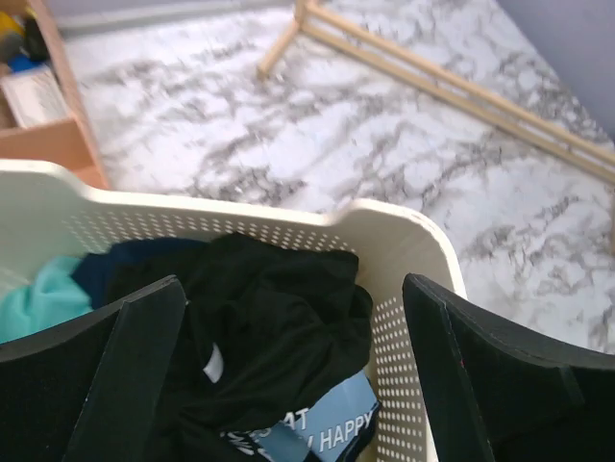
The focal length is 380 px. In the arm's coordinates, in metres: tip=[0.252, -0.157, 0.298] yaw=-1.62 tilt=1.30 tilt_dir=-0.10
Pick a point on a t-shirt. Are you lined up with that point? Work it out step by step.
T-shirt: at (279, 328)
Spot straight below the gripper: (268, 333)
Error right in the picture ≈ 0.007 m
Error up in the picture ≈ 0.002 m
Picture right, in the arm's axes = (cos(yaw), sin(yaw)) = (cos(-1.62), sin(-1.62)) = (-0.049, -0.999)
Picture up, in the arm's axes = (-sin(yaw), cos(yaw)) = (0.999, -0.049)
Move = error right · picture right + error up · picture up = 0.007 · (-0.049, -0.999) + 0.002 · (0.999, -0.049) = (0.002, -0.007) m
New position = tip + move = (0.252, -0.157) + (0.002, -0.007) = (0.254, -0.164) m
Length of the move = √(0.002² + (-0.007)²) = 0.007 m
Lined up (within 0.02 m)? 0.007 < 0.02, so yes
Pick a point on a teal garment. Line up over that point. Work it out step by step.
Teal garment: at (38, 298)
Spot straight below the gripper: (268, 333)
Error right in the picture ≈ -0.183 m
Error up in the picture ≈ 0.035 m
Picture right, in the arm's axes = (cos(yaw), sin(yaw)) = (cos(-1.62), sin(-1.62)) = (-0.049, -0.999)
Picture up, in the arm's axes = (-sin(yaw), cos(yaw)) = (0.999, -0.049)
Move = error right · picture right + error up · picture up = -0.183 · (-0.049, -0.999) + 0.035 · (0.999, -0.049) = (0.044, 0.181) m
New position = tip + move = (0.252, -0.157) + (0.044, 0.181) = (0.296, 0.024) m
Length of the move = √(0.044² + 0.181²) = 0.186 m
Lined up to begin with (within 0.02 m)? 0.186 ≥ 0.02, so no
